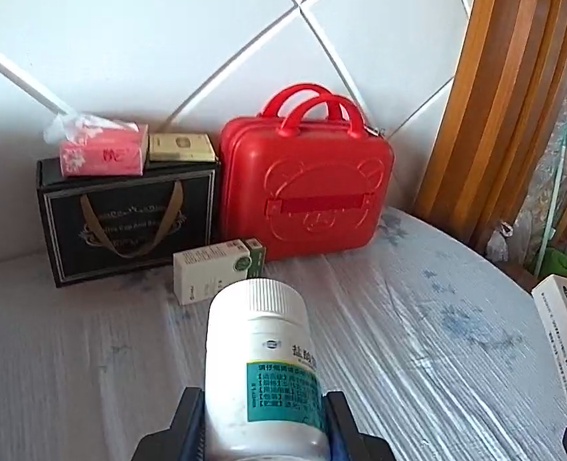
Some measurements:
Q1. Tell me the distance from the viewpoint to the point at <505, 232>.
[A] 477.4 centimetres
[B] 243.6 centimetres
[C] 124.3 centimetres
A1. [C]

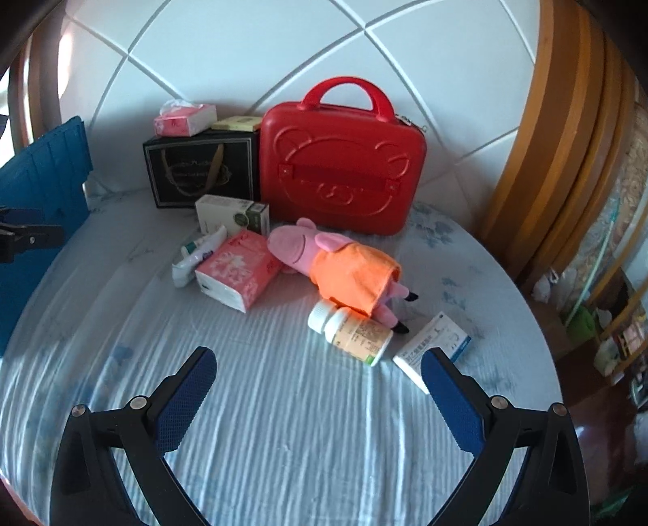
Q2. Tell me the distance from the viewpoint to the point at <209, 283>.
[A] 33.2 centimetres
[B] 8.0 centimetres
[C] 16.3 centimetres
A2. [A]

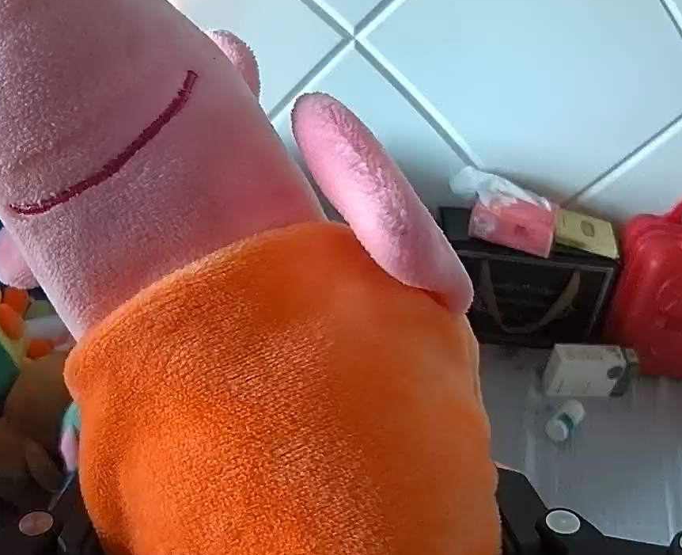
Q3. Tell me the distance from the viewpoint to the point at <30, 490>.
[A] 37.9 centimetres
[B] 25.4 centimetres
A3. [A]

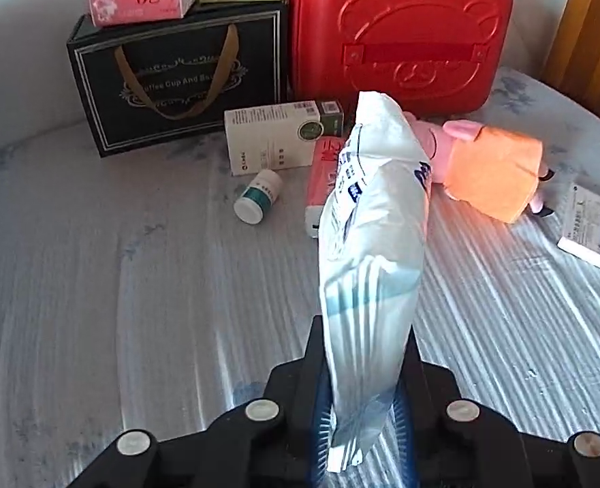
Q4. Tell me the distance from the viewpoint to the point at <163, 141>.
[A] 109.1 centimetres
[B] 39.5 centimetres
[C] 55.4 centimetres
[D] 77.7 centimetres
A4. [C]

